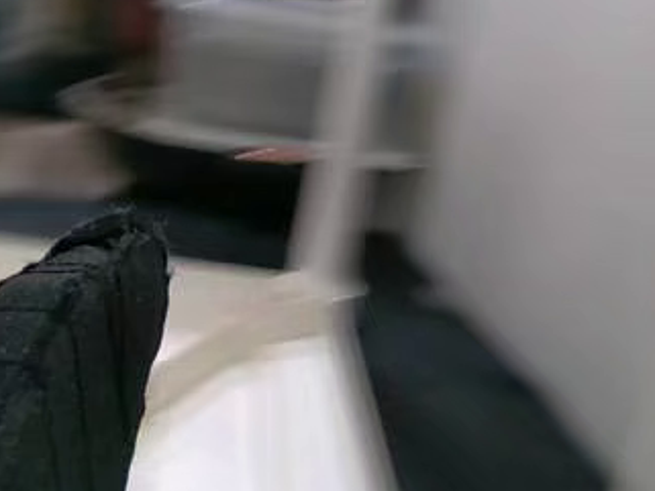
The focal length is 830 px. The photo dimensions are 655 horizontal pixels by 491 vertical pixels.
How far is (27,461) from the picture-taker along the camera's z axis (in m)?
0.071

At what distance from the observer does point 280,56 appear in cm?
80.6

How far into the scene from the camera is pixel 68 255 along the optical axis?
3.50 inches

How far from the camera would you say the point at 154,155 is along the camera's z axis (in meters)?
0.868

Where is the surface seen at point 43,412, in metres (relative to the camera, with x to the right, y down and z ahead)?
(-0.024, 0.014, 0.073)

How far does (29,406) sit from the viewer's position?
7.0 cm

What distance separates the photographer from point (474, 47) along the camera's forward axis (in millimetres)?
769

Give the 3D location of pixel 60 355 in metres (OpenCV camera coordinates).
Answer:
(-0.024, 0.010, 0.076)

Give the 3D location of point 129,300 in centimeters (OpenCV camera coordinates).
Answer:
(-2.2, 0.6, 9.3)

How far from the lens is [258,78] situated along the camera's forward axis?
812mm

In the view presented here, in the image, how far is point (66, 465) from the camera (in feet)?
0.254

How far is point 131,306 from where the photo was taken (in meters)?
0.094
